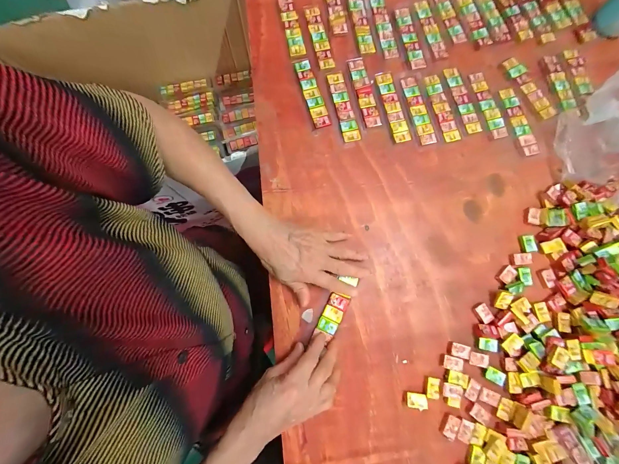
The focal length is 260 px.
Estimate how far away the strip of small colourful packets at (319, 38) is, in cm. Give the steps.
Edge pixels: (310, 6), (329, 69)
Physical size ≈ 10.8 cm
Apparent size = √((329 − 310)² + (69 − 6)²) = 66 px
Distance = focal length × physical size ÷ apparent size = 260 × 10.8 ÷ 66 = 42.5 cm
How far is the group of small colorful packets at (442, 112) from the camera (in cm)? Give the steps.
Edge pixels: (430, 75), (454, 141)
Physical size ≈ 11.1 cm
Apparent size = √((454 − 430)² + (141 − 75)²) = 70 px
Distance = focal length × physical size ÷ apparent size = 260 × 11.1 ÷ 70 = 41.2 cm
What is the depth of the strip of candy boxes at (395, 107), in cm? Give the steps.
Edge pixels: (382, 72), (403, 142)
Physical size ≈ 11.4 cm
Apparent size = √((403 − 382)² + (142 − 72)²) = 73 px
Distance = focal length × physical size ÷ apparent size = 260 × 11.4 ÷ 73 = 40.6 cm
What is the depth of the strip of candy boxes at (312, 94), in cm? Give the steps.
Edge pixels: (300, 60), (323, 127)
Physical size ≈ 11.2 cm
Apparent size = √((323 − 300)² + (127 − 60)²) = 71 px
Distance = focal length × physical size ÷ apparent size = 260 × 11.2 ÷ 71 = 41.0 cm
